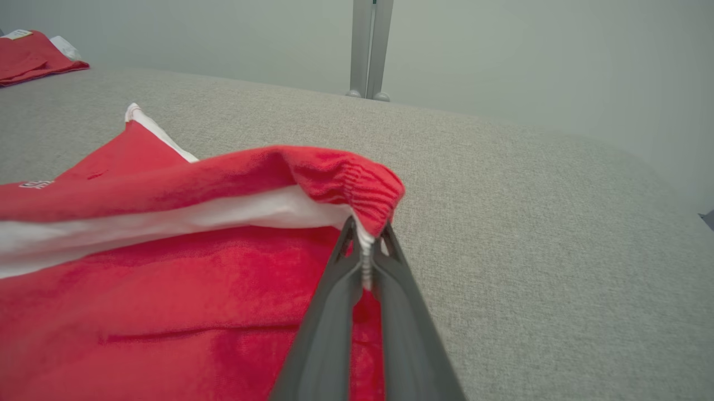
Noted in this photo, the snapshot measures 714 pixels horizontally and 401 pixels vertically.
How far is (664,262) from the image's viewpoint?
0.664 feet

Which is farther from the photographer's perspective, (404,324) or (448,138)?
(448,138)

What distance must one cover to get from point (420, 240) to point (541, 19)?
550 millimetres

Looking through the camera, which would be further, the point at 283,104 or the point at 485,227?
the point at 283,104

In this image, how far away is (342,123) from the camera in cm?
29.1

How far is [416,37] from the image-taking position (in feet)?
1.787

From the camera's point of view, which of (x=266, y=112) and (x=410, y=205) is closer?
(x=410, y=205)

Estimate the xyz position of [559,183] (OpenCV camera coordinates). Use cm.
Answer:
(19.1, -1.5, 25.5)

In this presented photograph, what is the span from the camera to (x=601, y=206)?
239mm

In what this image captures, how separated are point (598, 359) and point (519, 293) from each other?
0.169ft

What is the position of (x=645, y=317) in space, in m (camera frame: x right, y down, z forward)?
(0.188, 0.077, 0.169)

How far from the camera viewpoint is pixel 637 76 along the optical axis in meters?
0.514

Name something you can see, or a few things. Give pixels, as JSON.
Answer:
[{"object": "elastic waistband", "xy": [362, 178]}]

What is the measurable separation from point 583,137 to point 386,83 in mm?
399

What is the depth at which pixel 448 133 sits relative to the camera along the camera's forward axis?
0.987ft

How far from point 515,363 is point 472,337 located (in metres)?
0.025

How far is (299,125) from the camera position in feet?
0.917

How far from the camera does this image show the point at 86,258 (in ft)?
0.484
